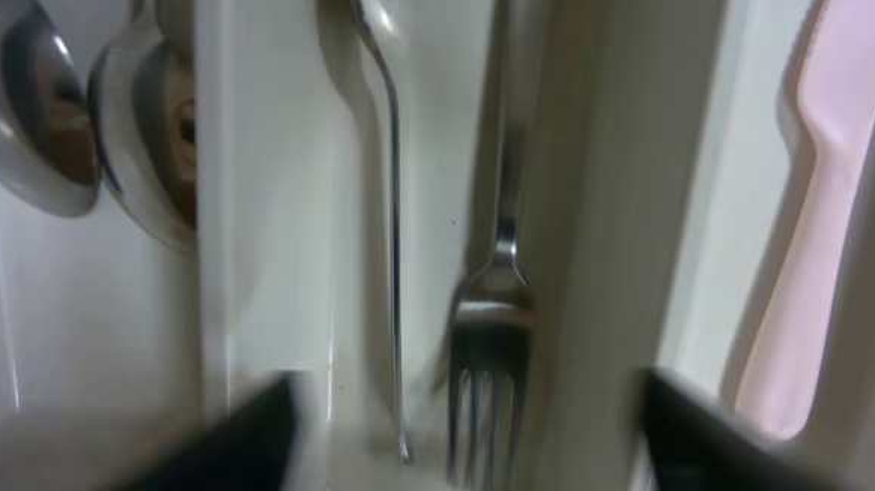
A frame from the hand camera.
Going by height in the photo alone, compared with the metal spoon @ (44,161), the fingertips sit lower.
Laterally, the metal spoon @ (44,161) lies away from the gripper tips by 13.1 centimetres to the left.
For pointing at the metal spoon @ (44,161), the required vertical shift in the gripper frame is up.
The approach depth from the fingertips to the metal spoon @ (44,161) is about 7.0 centimetres.
